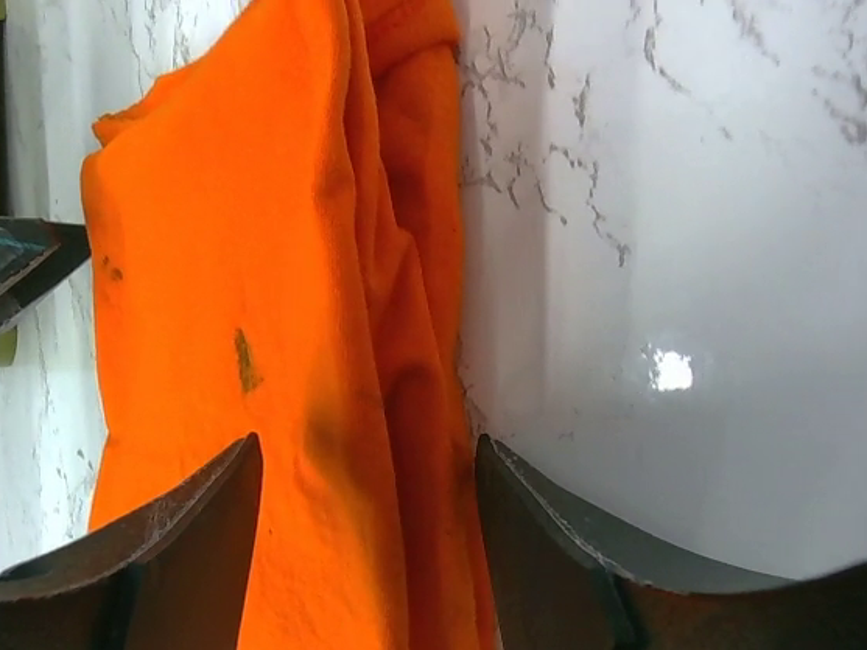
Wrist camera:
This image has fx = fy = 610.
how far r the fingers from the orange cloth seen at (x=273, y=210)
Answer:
69 mm
